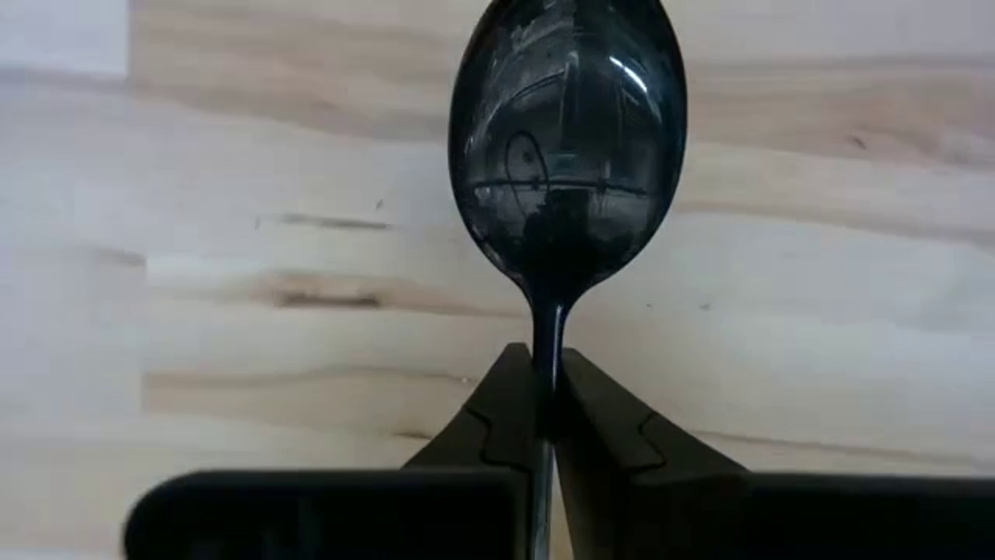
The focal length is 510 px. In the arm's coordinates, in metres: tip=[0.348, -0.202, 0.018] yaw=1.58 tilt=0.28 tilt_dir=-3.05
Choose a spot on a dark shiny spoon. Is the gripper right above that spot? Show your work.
Dark shiny spoon: at (568, 115)
Spot straight below the gripper: (539, 342)
Offset right in the picture ≈ 0.002 m
Offset up in the picture ≈ 0.049 m
Picture right, in the arm's axes = (cos(yaw), sin(yaw)) = (cos(1.58), sin(1.58)) = (-0.009, 1.000)
Picture up, in the arm's axes = (-sin(yaw), cos(yaw)) = (-1.000, -0.009)
Move = offset right * picture right + offset up * picture up = 0.002 * (-0.009, 1.000) + 0.049 * (-1.000, -0.009) = (-0.049, 0.002) m
Goal = tip + move = (0.348, -0.202) + (-0.049, 0.002) = (0.299, -0.200) m
Distance to move = sqrt((-0.049)^2 + 0.002^2) = 0.049 m
Lined up (within 0.02 m)? 0.049 >= 0.02, so no
